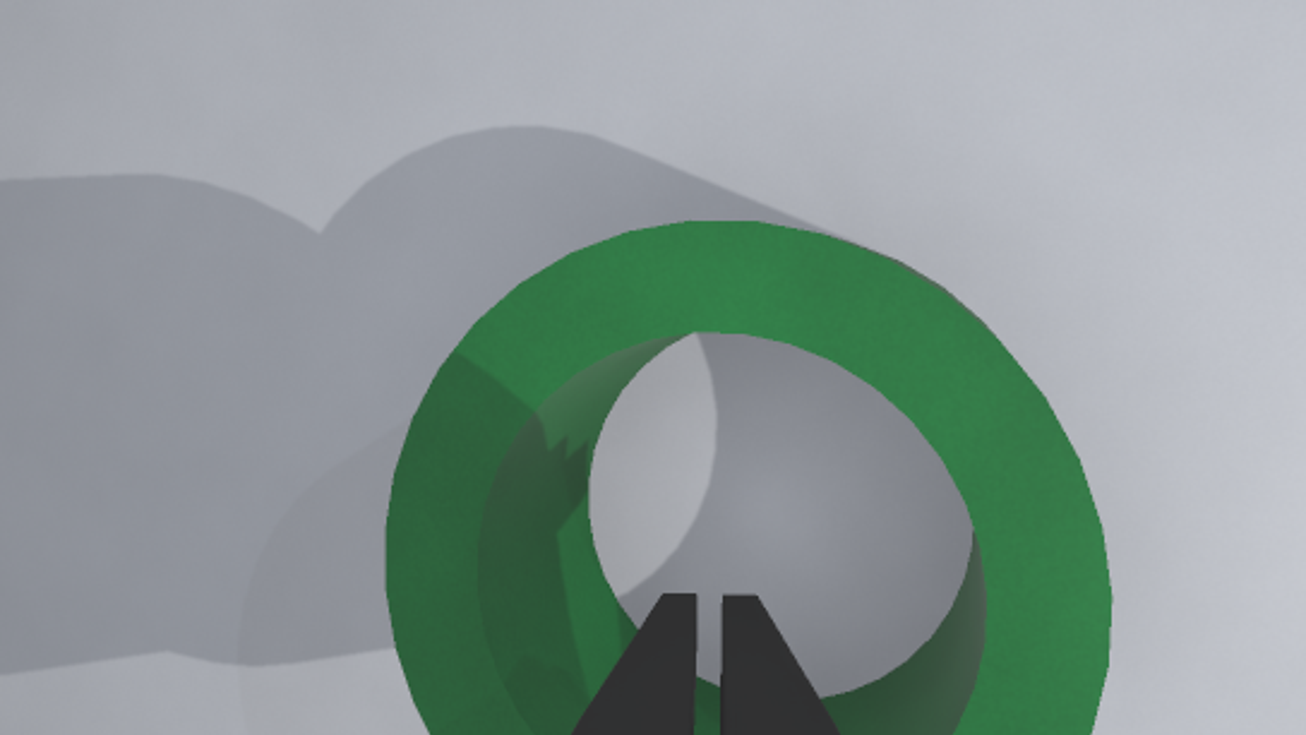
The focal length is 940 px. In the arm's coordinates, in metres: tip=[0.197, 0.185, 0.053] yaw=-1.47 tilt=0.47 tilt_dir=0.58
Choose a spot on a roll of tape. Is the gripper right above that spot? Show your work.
Roll of tape: at (553, 616)
Going straight down, the gripper lands at: (779, 507)
Offset right in the image ~ -0.037 m
Offset up in the image ~ -0.015 m
Image right, in the arm's axes = (cos(yaw), sin(yaw)) = (cos(-1.47), sin(-1.47)) = (0.101, -0.995)
Image up, in the arm's axes = (-sin(yaw), cos(yaw)) = (0.995, 0.101)
Move = offset right * image right + offset up * image up = -0.037 * (0.101, -0.995) + (-0.015) * (0.995, 0.101) = (-0.019, 0.035) m
New position = tip + move = (0.197, 0.185) + (-0.019, 0.035) = (0.178, 0.220) m
Length of the move = sqrt((-0.019)**2 + 0.035**2) = 0.040 m
Lined up (within 0.02 m)? 0.040 >= 0.02, so no
